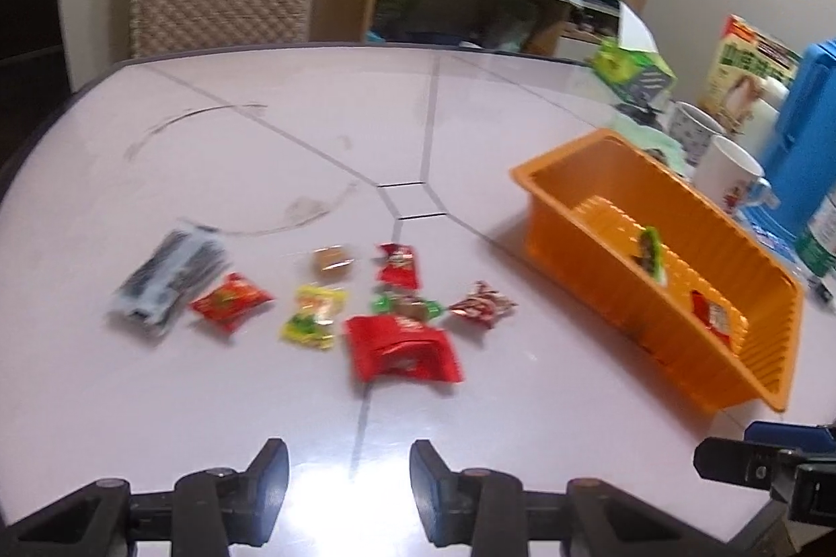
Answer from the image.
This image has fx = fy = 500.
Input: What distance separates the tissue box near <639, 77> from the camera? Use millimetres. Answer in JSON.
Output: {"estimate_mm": 630}
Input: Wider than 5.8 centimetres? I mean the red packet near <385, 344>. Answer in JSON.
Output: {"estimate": false}
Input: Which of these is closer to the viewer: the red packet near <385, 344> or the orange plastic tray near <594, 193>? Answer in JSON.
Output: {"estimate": "red packet"}
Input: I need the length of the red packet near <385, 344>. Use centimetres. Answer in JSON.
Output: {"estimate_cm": 6.2}
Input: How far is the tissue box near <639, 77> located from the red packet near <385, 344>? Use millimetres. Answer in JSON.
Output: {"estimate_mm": 687}
